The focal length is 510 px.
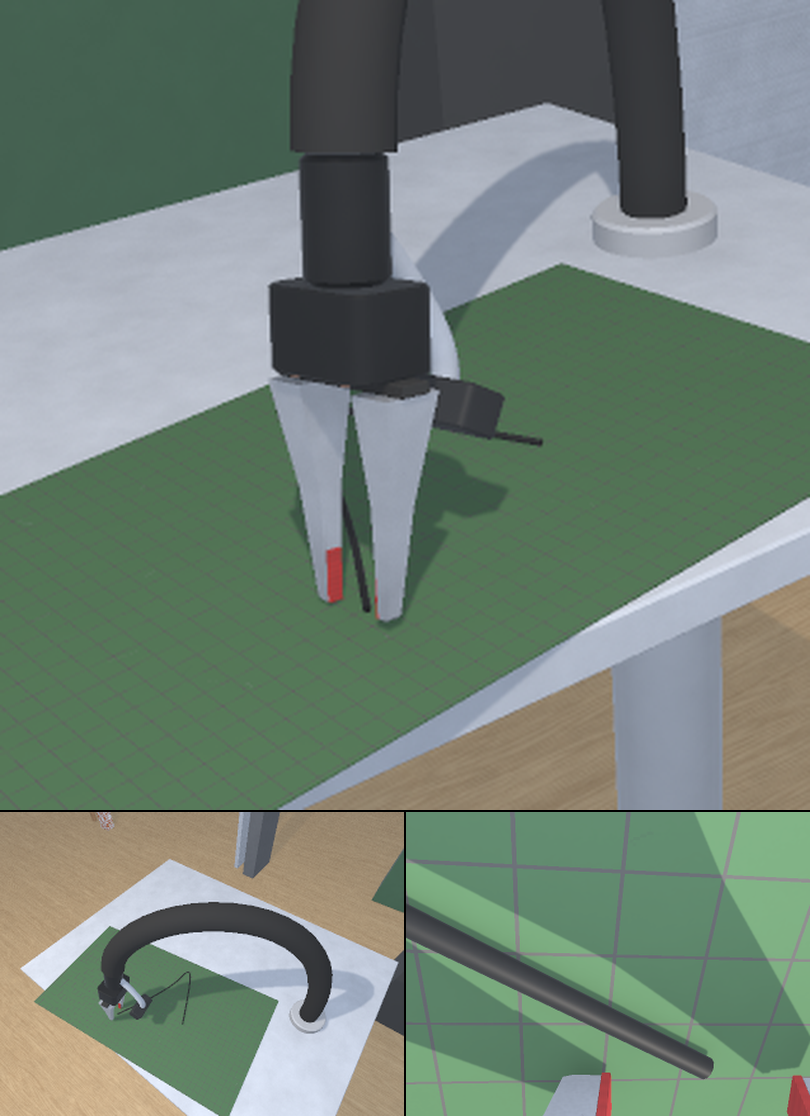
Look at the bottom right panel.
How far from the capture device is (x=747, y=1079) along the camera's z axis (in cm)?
9.7

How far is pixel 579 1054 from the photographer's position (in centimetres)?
9.0

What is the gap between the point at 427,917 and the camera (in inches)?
2.71

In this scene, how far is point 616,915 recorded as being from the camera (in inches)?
2.86

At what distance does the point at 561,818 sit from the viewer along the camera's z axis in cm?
6.4

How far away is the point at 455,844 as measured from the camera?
0.214 ft
